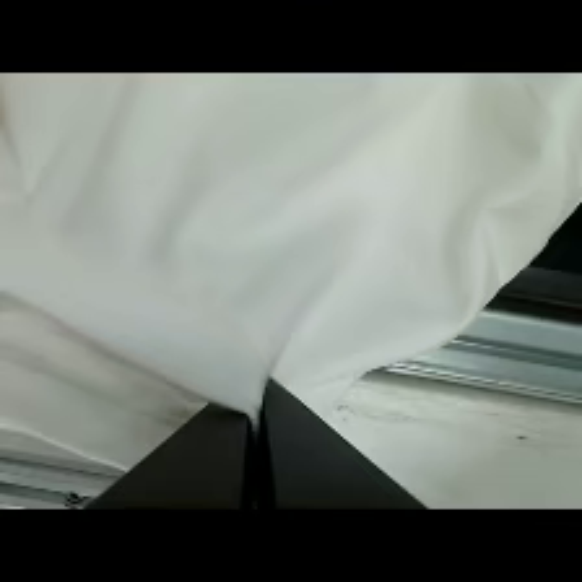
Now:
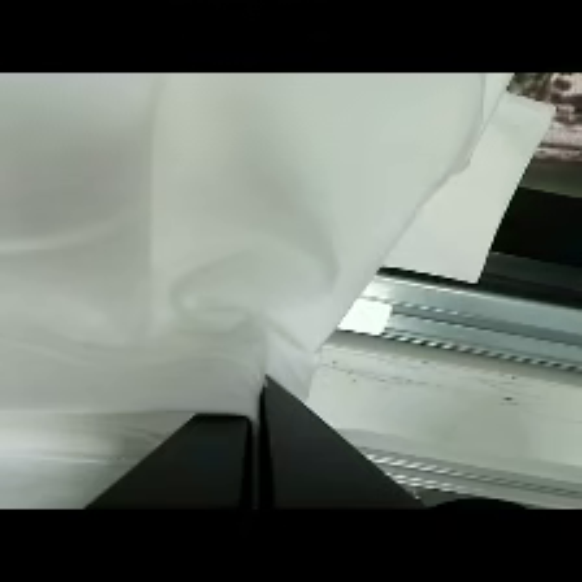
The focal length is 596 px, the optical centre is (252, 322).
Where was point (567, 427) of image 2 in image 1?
out of view
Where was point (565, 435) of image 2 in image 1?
out of view
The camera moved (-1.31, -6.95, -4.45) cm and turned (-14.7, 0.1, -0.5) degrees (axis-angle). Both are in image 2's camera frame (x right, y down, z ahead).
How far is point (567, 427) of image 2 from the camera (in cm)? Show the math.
Same point in image 1: out of view, so can't triangulate
Depth ≈ 37.5 cm
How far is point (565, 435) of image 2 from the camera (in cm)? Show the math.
Same point in image 1: out of view, so can't triangulate
Depth ≈ 37.8 cm
